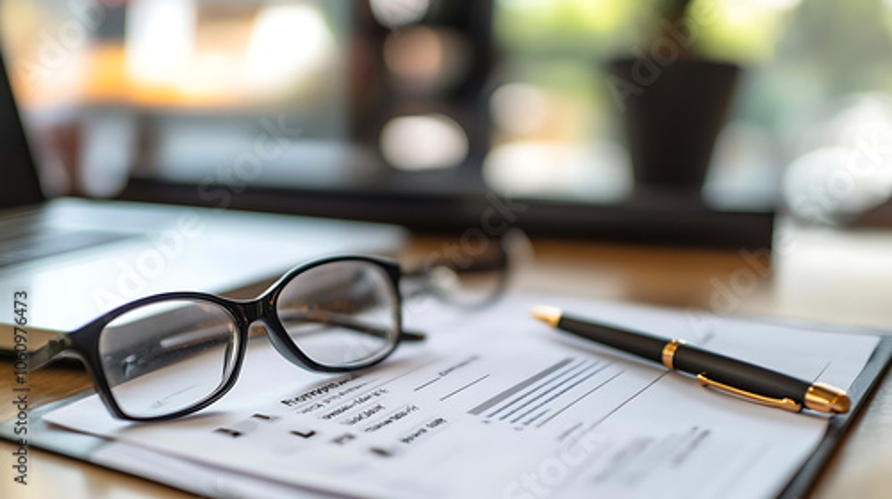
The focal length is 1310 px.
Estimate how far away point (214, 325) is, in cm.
50.9
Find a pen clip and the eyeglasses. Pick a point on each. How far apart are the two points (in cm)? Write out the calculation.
Pen clip: at (750, 394), depth ~ 49.1 cm
Eyeglasses: at (218, 328), depth ~ 50.8 cm
Offset across the image ~ 20.4 cm
Depth offset = 50.8 - 49.1 = 1.7 cm
Straight-line distance = sqrt(offset across the image**2 + depth offset**2) = sqrt(20.4**2 + 1.7**2) = 20.5 cm
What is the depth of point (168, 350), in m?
0.512
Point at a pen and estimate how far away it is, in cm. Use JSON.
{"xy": [709, 368], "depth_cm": 50.8}
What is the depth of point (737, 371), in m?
0.498
